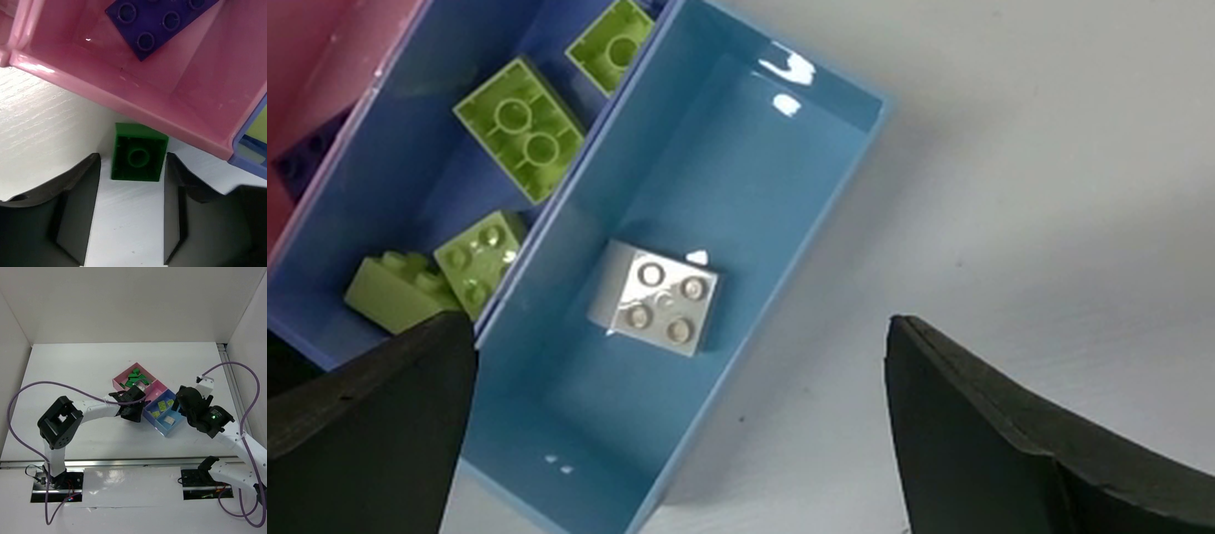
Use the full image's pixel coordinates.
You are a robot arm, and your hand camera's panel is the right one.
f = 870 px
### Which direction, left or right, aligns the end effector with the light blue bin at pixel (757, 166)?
Right.

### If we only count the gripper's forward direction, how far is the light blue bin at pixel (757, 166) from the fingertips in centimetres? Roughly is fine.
Roughly 15 centimeters.

